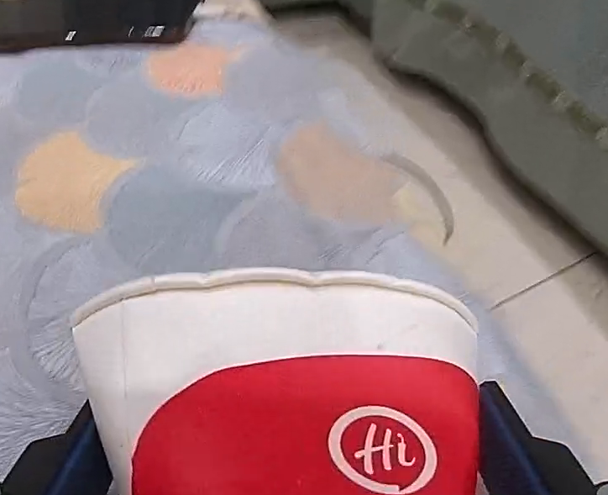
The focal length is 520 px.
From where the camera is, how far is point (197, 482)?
0.250 feet

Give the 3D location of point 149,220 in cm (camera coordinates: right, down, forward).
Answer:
(-5.2, -0.9, 17.0)

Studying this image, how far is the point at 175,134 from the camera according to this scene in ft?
0.662

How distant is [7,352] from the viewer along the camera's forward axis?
133 mm

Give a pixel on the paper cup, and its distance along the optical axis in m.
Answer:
(288, 455), 0.080 m

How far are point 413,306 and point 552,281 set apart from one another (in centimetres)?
66.4

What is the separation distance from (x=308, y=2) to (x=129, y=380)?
1.204 m

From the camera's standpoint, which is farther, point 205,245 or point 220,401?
point 205,245

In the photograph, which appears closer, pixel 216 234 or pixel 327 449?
pixel 327 449

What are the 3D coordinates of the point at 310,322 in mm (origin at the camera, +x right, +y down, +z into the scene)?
(1, 15, 102)

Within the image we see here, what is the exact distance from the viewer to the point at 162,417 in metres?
0.085

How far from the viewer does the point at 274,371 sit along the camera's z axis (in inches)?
3.62

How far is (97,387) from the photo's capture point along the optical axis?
93 millimetres

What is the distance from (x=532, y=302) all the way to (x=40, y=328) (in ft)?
2.133

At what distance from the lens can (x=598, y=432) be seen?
1.739 feet

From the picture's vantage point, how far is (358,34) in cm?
113.5

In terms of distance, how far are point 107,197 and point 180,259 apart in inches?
1.66

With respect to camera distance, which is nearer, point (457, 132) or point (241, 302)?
point (241, 302)
